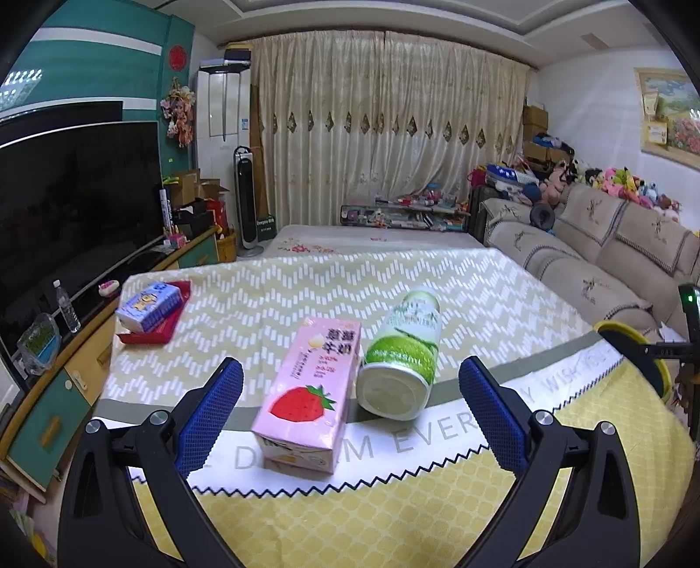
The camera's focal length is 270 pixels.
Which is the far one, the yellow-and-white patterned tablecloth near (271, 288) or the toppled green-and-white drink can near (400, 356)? The yellow-and-white patterned tablecloth.
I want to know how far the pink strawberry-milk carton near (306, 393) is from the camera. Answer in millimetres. 158 mm.
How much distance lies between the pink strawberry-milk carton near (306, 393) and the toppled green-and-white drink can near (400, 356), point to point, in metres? 0.064 m.
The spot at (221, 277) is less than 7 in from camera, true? No.
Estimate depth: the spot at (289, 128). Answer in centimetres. 236.0 cm.
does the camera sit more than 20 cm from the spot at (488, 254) Yes.
